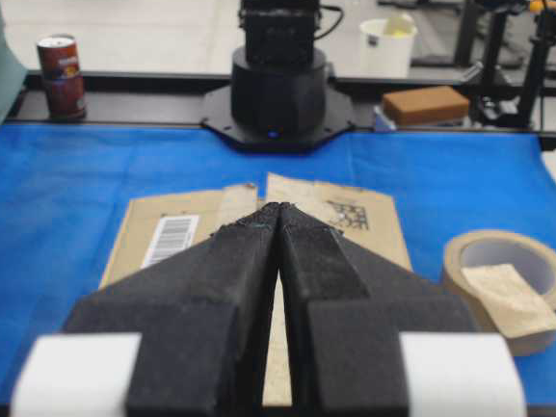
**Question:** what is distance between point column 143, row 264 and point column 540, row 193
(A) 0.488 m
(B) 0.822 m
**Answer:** A

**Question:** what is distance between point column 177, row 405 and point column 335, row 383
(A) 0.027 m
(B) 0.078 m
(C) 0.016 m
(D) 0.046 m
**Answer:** C

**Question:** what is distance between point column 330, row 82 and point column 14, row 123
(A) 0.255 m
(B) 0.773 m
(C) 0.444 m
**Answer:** C

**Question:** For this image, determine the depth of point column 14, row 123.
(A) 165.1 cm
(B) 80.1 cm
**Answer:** B

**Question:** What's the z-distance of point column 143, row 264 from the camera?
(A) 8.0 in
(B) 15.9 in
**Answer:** B

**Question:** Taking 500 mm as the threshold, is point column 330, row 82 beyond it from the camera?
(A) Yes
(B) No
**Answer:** A

